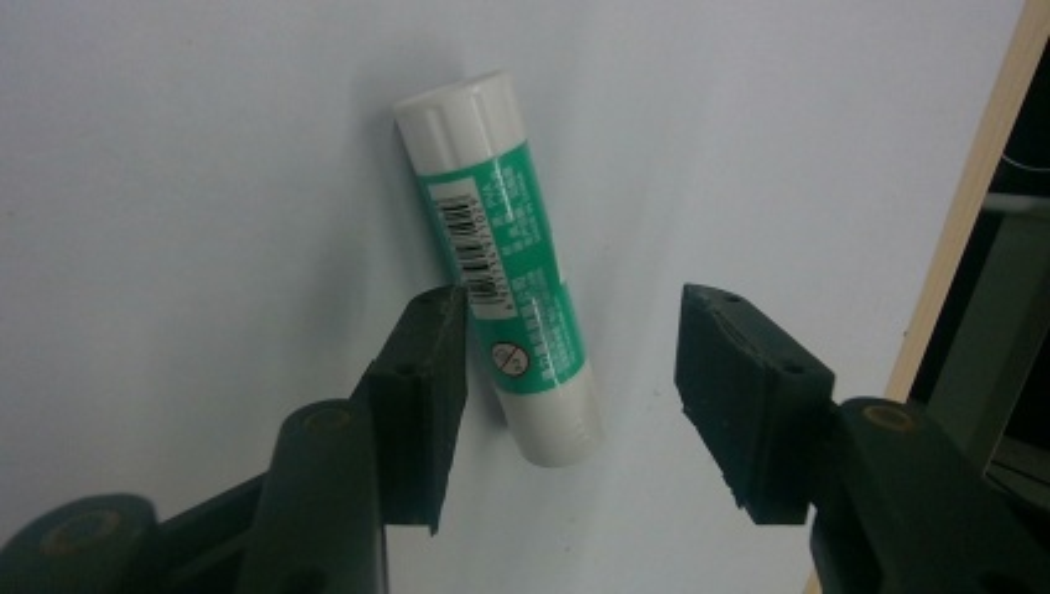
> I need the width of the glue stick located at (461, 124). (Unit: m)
0.02 m
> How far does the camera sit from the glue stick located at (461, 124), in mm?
102 mm
